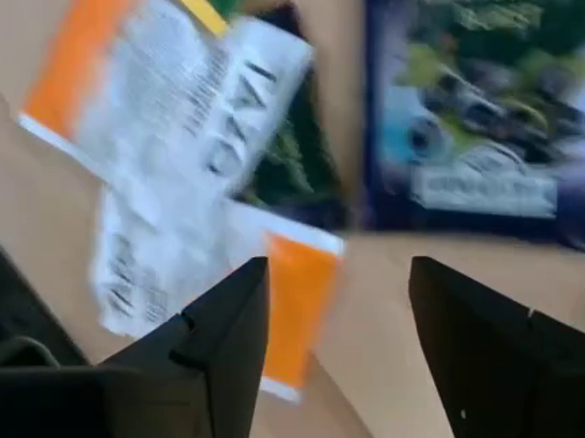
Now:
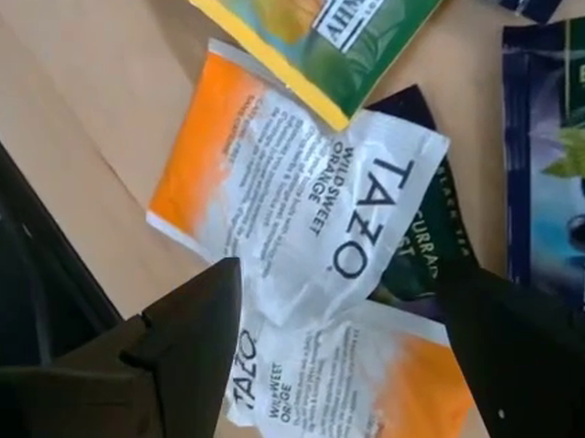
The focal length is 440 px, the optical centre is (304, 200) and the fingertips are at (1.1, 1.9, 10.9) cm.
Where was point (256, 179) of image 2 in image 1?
[135, 79]
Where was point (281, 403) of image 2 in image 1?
[157, 309]
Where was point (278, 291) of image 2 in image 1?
[153, 192]
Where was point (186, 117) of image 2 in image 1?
[67, 16]
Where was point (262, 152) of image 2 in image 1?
[141, 53]
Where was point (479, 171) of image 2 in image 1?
[340, 79]
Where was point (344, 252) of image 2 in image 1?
[218, 153]
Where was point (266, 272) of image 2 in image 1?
[142, 173]
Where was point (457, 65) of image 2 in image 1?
out of view
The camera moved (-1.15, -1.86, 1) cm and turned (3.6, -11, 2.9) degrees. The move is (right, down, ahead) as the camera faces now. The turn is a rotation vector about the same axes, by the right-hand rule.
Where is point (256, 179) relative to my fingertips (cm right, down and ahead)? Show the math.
In image 1: (135, 79)
Lens distortion: small
Without the rotation = (135, 79) rotated by (-3.6, 11, -2.9) degrees = (223, 120)
Parallax in y = 120 - 179 = -59 px
Pixels from centre = 120 - 200 = -80 px
Depth = (focal length * move down - pixels from centre * move ahead) / parallax = (440 * (-1.86) - (-80) * 1) / (-59) = (-818.4 - (-80)) / (-59) = -738.4 / (-59) = 12.5 cm
Right of the camera = (x - centre x) * depth / focal length = (256 - 304) * 12.5 / 440 = -1.4 cm
Down from the camera = (y - centre y) * depth / focal length = (179 - 200) * 12.5 / 440 = -0.6 cm
Offset = (right, down, depth) - fingertips = (-1.4, -0.6, 12.5) - (1.1, 1.9, 10.9) = (-2.5, -2.5, 1.6) cm
Would the fingertips close on that exact spot? no
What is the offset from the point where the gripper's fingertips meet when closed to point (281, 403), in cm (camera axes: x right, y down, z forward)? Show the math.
In image 1: (157, 309)
Lens distortion: small
Without the rotation = (157, 309) rotated by (-3.6, 11, -2.9) degrees = (251, 339)
Parallax in y = 339 - 403 = -64 px
Pixels from centre = 339 - 200 = 139 px
Depth = (focal length * move down - pixels from centre * move ahead) / parallax = (440 * (-1.86) - 139 * 1) / (-64) = (-818.4 - 139) / (-64) = -957.4 / (-64) = 15.0 cm
Right of the camera = (x - centre x) * depth / focal length = (281 - 304) * 15.0 / 440 = -0.8 cm
Down from the camera = (y - centre y) * depth / focal length = (403 - 200) * 15.0 / 440 = 6.9 cm
Offset = (right, down, depth) - fingertips = (-0.8, 6.9, 15.0) - (1.1, 1.9, 10.9) = (-1.9, 5.0, 4.1) cm
Would the fingertips close on that exact spot? no
